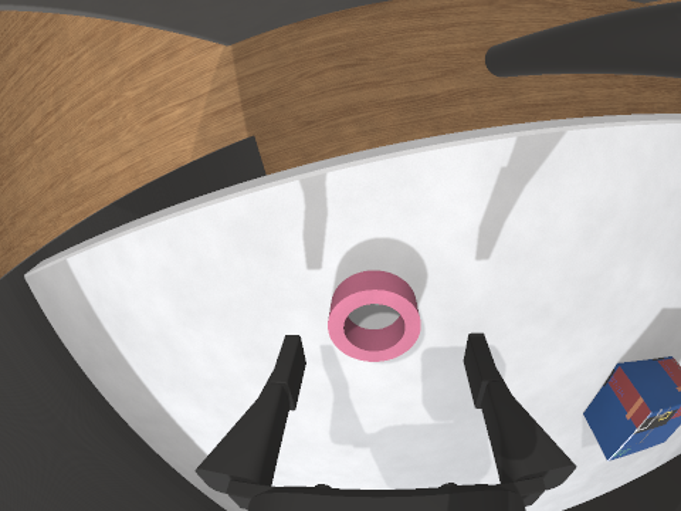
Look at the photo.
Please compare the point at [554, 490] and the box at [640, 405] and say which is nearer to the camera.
box at [640, 405]
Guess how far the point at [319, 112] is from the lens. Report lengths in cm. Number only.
80.8
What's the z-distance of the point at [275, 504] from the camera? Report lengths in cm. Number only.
6.8
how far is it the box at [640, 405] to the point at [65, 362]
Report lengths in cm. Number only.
49.2
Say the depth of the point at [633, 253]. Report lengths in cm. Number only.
15.8
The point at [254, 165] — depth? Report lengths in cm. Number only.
82.0
